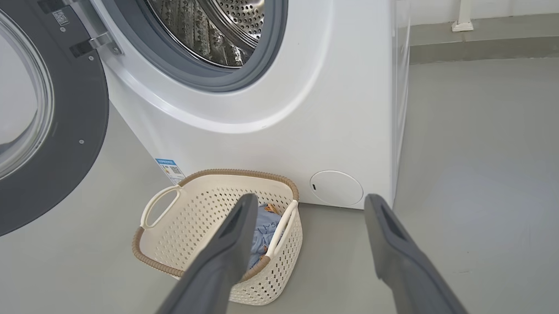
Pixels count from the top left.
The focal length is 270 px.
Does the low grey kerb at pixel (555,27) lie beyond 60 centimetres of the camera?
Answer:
yes
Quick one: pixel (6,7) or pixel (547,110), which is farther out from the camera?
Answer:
pixel (547,110)
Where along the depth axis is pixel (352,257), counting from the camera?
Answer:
approximately 49.3 centimetres
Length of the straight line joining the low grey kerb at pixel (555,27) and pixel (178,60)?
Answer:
approximately 119.2 centimetres
